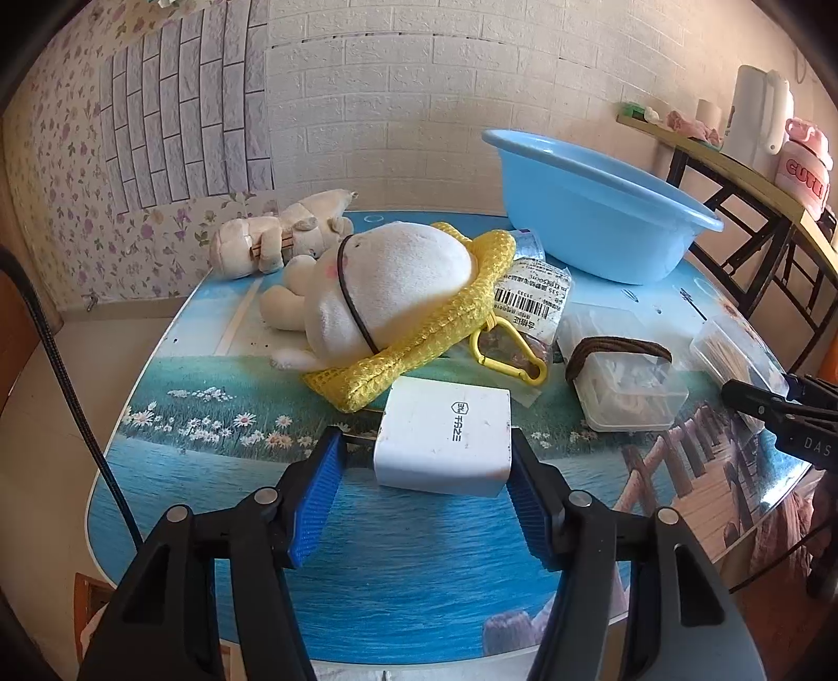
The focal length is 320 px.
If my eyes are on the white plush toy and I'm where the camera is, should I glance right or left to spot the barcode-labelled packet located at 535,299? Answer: right
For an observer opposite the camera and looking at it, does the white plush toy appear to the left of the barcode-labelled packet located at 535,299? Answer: no
